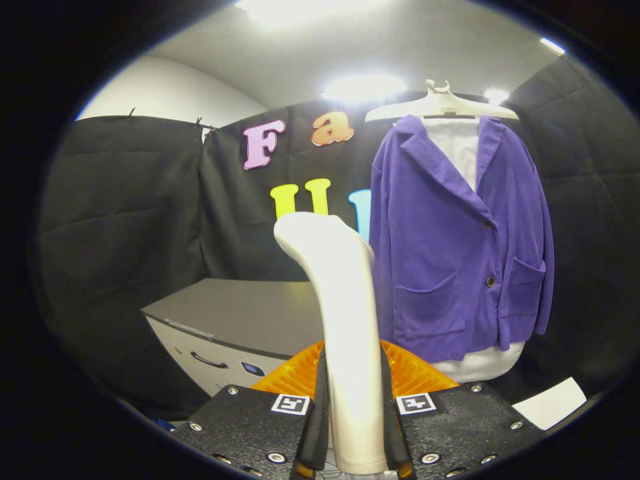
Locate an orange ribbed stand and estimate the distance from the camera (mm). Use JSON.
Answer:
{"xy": [411, 373], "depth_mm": 82}

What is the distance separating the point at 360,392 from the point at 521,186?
0.43 meters

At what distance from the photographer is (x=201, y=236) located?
1058 mm

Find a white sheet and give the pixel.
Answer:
(551, 403)

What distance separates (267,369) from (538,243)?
537 mm

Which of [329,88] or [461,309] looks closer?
[461,309]

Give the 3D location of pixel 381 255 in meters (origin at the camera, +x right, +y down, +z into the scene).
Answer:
(0.117, 0.034, 0.404)

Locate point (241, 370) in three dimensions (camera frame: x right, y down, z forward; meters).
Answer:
(-0.156, 0.266, 0.313)

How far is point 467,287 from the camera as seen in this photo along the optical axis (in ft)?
1.05

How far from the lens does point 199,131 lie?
1.07 metres

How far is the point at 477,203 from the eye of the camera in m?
0.29

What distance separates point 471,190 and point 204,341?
1.865 feet

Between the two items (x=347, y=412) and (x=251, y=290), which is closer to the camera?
(x=347, y=412)

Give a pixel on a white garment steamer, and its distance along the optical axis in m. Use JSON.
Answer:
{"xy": [342, 313], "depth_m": 0.121}

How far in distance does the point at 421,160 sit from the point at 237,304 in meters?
0.50

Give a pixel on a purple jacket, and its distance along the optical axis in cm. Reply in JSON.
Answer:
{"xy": [461, 247], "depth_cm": 32.8}

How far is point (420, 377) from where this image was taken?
77mm

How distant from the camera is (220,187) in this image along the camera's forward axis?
3.428 feet

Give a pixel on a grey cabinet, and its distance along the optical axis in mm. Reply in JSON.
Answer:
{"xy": [241, 320], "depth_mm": 386}

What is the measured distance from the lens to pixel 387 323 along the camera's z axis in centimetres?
39.3

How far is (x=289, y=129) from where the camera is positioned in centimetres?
101.5

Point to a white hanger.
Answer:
(442, 103)
